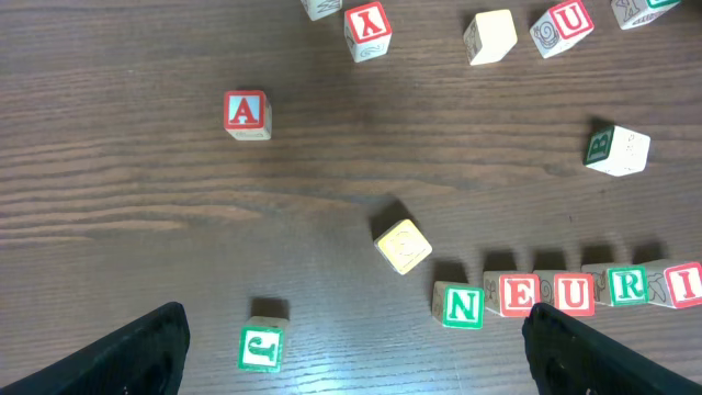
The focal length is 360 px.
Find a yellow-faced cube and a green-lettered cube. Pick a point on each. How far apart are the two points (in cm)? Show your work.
Yellow-faced cube: at (403, 246), depth ≈ 26.0 cm
Green-lettered cube: at (261, 347), depth ≈ 24.7 cm
Gap across the image ≈ 12.1 cm
Depth gap = 26.0 - 24.7 = 1.3 cm
Total distance = √(gap across the image² + depth gap²) = √(12.1² + 1.3²) = 12.2 cm
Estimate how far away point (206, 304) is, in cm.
27.7
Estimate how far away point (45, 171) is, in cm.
28.2
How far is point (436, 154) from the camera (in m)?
0.30
